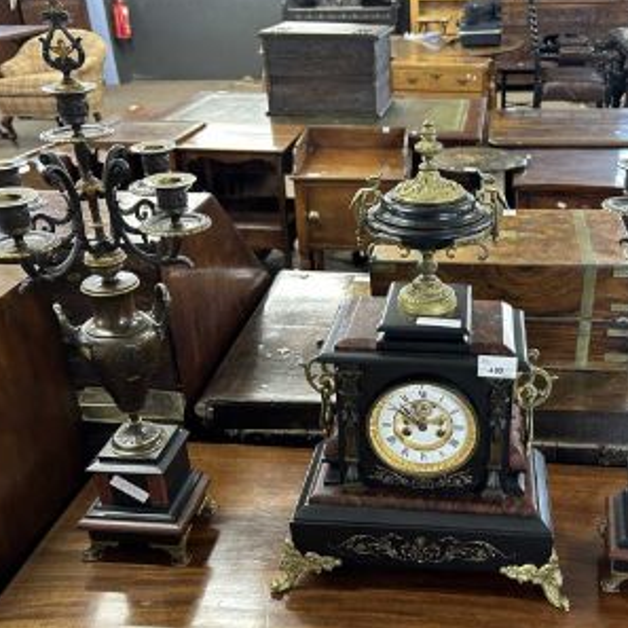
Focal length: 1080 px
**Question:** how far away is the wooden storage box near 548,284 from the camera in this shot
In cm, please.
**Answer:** 128.0

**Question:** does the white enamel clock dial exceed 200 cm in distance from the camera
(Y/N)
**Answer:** N.

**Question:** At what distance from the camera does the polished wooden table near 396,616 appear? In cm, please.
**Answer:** 109.7

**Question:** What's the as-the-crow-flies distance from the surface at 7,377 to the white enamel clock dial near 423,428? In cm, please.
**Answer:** 45.7

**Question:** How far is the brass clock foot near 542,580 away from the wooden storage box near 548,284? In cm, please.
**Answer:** 35.9

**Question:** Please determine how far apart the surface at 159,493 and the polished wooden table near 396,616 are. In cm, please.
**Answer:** 28.1

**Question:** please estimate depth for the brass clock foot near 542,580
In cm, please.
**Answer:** 110.1

